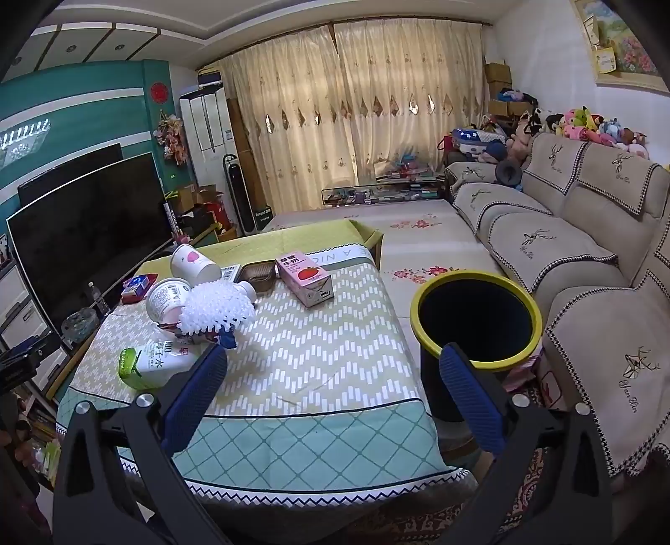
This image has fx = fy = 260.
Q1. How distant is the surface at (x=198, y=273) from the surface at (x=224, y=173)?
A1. 256.2 centimetres.

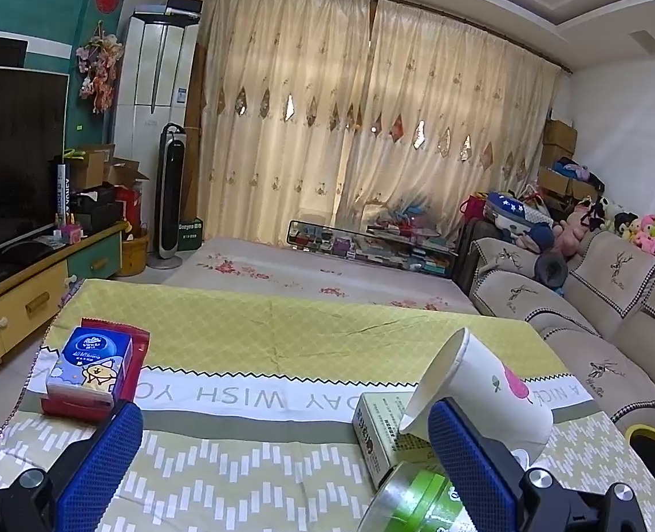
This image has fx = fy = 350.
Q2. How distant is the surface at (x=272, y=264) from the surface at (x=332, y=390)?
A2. 190.1 centimetres.

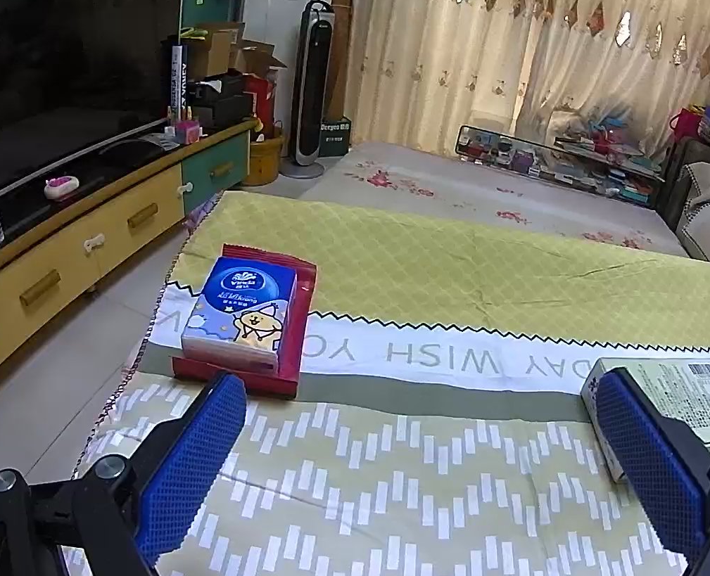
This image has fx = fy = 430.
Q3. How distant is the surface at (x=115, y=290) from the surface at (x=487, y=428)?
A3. 156.1 centimetres.

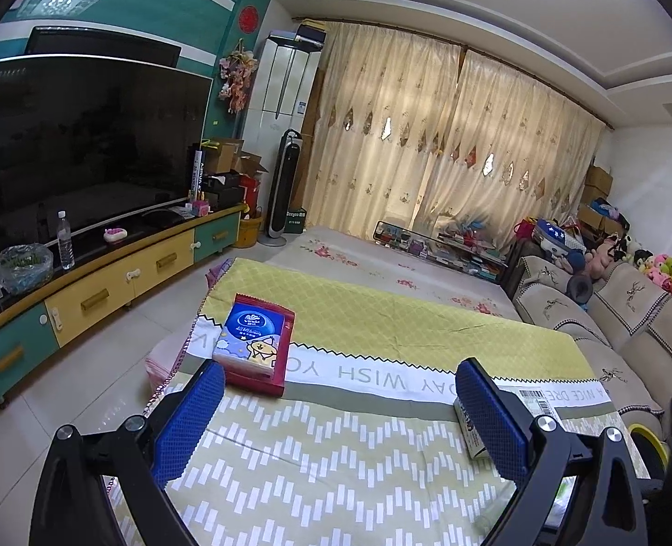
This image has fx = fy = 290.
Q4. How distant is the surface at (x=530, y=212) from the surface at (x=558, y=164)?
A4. 62.5 centimetres.

